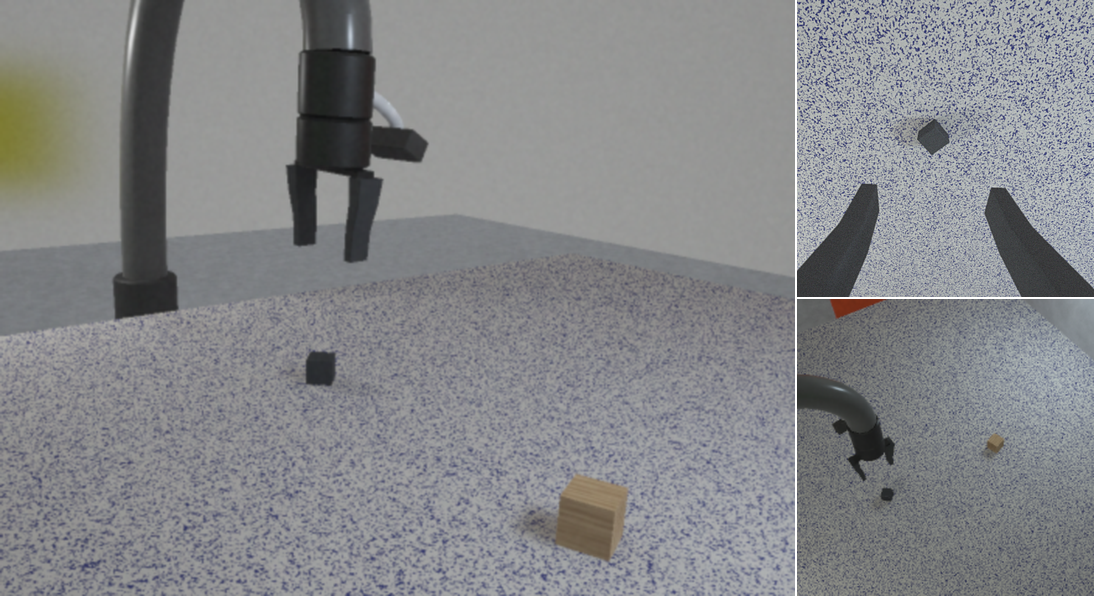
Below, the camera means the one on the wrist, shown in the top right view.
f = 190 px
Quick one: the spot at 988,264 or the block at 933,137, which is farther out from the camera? The spot at 988,264.
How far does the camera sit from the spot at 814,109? About 214 millimetres.
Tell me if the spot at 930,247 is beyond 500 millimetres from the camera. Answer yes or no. No.
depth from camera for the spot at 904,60 About 198 millimetres.
